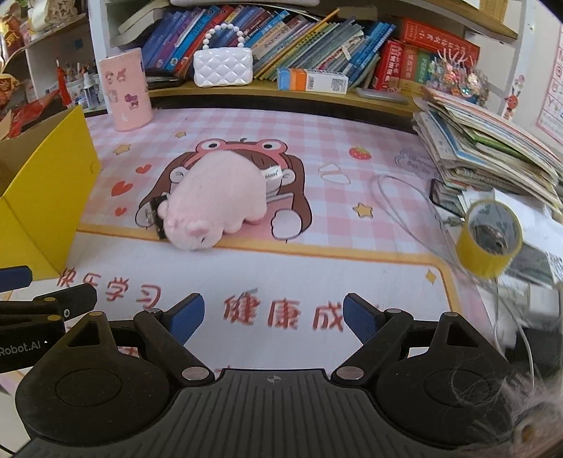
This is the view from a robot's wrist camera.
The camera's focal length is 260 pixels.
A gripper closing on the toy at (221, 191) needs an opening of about 0.099 meters.
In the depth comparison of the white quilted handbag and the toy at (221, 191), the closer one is the toy.
